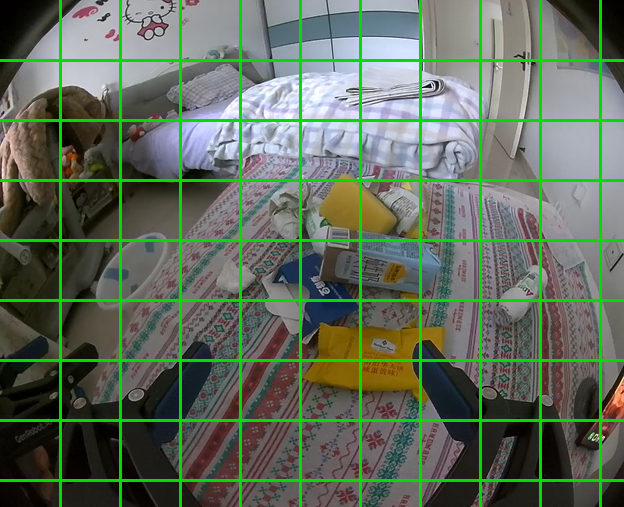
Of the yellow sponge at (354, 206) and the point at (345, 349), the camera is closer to the point at (345, 349).
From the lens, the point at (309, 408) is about 188 mm away.
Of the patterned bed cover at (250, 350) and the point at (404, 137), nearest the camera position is the patterned bed cover at (250, 350).
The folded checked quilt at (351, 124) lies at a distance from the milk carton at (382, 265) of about 316 mm.
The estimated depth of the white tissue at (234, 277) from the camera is 273 mm.
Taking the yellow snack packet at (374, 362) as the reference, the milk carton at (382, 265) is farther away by 31 mm.
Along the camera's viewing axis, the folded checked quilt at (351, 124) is 387 mm out.
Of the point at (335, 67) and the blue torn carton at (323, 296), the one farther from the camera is the point at (335, 67).
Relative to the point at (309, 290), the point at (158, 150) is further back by 635 mm.
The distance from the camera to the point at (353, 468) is 149 mm.
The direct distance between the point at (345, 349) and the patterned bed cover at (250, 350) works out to 96 mm.
